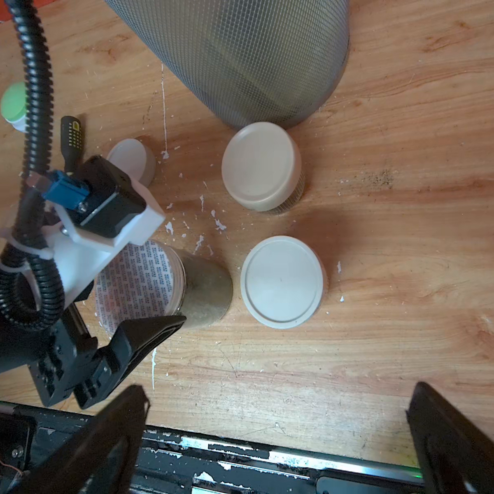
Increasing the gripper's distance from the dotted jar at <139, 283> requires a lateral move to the right.
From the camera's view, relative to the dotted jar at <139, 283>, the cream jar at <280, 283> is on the right.
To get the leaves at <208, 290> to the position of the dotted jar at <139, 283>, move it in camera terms 1.9in left, 0.5in up and 1.7in back.
